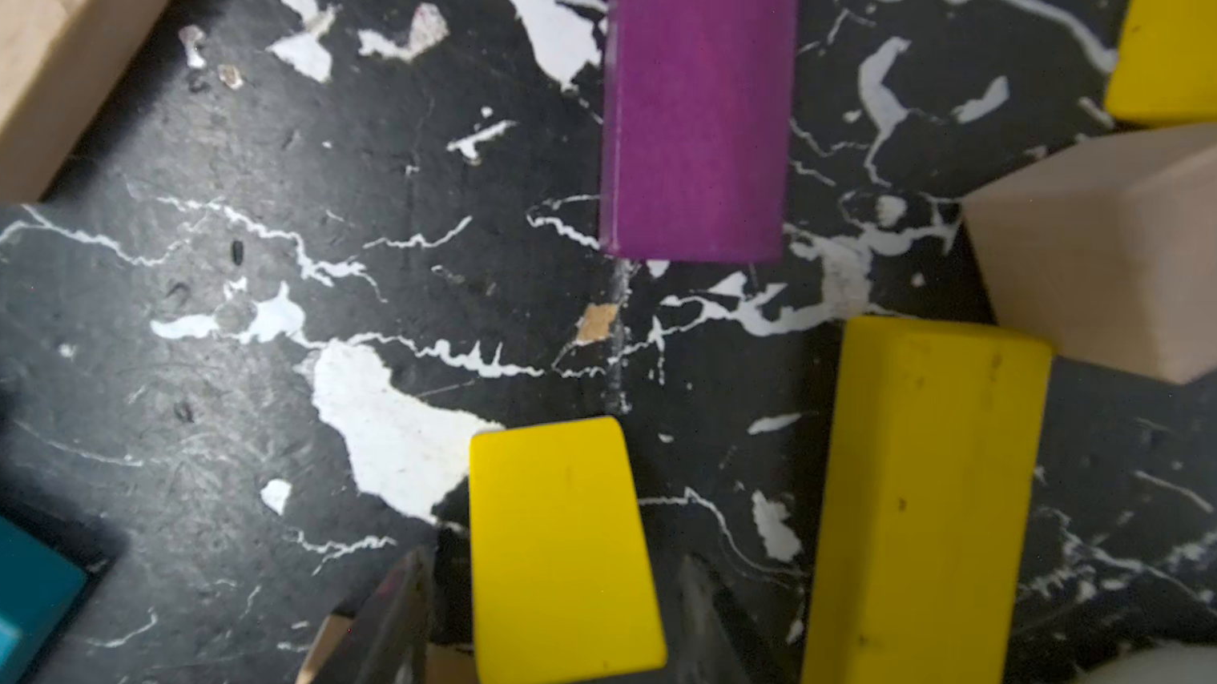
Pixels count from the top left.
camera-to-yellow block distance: 8.7 cm.
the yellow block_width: 2.7 cm.
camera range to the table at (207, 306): 9.5 cm.
